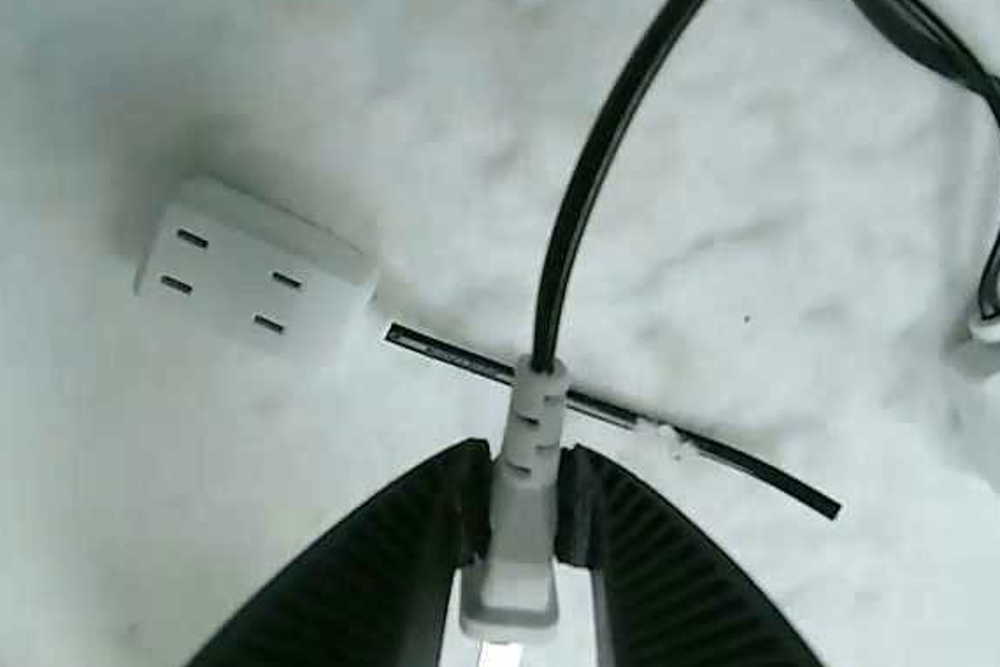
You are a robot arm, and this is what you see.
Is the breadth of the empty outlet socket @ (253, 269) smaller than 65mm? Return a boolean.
true
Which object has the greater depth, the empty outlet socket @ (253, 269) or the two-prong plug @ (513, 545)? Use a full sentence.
Of the two, the empty outlet socket @ (253, 269) and the two-prong plug @ (513, 545), the farther is the empty outlet socket.
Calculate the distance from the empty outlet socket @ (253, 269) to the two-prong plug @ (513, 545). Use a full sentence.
The empty outlet socket @ (253, 269) and the two-prong plug @ (513, 545) are 106mm apart.
